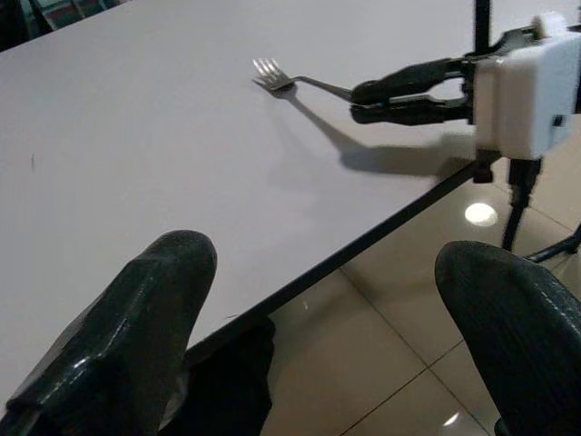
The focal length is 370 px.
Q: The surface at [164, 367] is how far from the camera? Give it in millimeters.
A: The surface at [164, 367] sits about 73 mm away.
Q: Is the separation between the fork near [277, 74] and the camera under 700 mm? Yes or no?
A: Yes
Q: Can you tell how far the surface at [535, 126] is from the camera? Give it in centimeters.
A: The surface at [535, 126] sits about 15.4 cm away.
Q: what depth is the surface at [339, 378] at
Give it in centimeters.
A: It's 81.0 cm away.
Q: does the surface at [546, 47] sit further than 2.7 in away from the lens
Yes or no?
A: Yes
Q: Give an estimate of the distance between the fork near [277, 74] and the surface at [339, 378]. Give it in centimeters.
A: Close to 69.1 cm.
